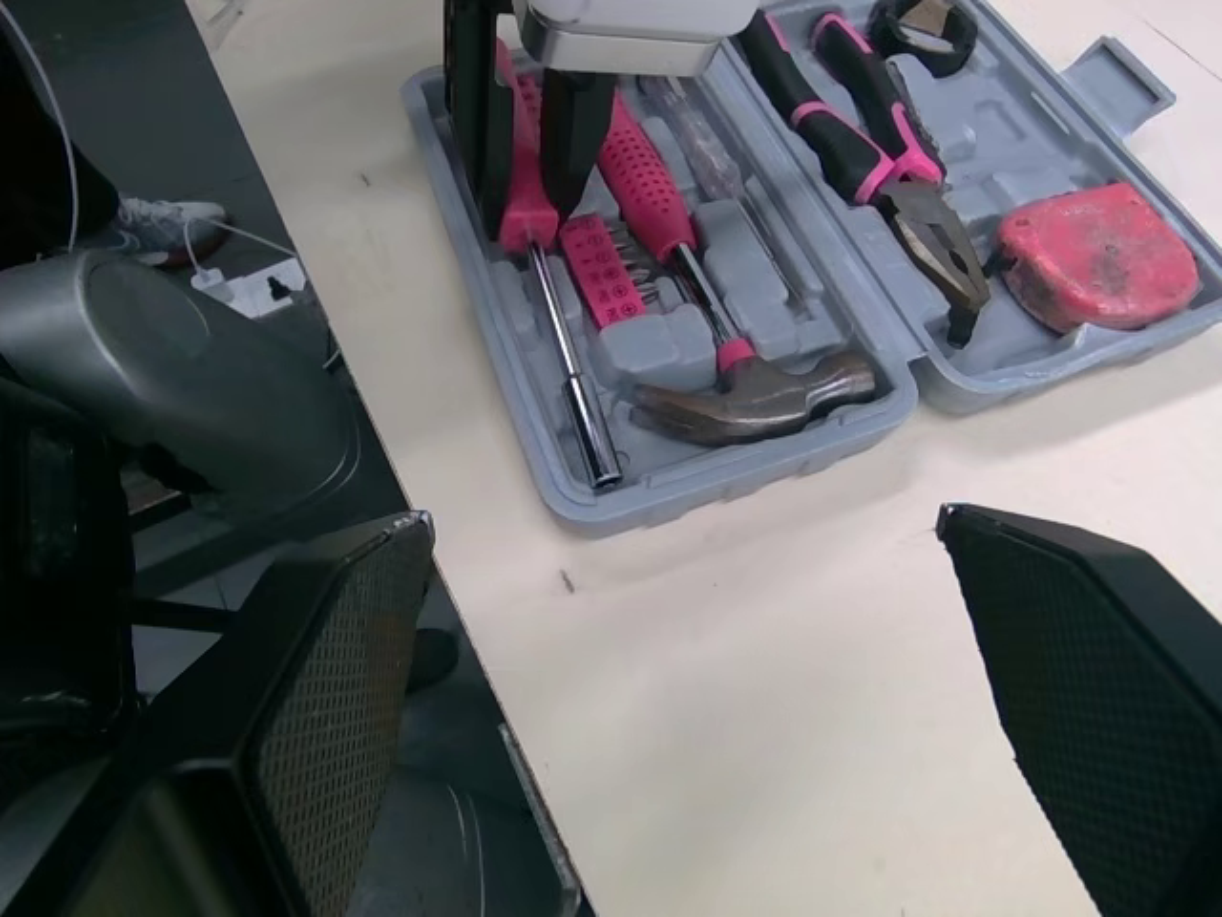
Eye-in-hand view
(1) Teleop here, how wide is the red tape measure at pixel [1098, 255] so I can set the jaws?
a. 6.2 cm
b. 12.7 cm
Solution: a
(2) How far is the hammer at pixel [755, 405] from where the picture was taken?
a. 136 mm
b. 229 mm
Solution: b
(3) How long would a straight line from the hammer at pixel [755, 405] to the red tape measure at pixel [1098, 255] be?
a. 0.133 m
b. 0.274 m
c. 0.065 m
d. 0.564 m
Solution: a
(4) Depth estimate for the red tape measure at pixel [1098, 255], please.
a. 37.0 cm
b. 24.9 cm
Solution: b
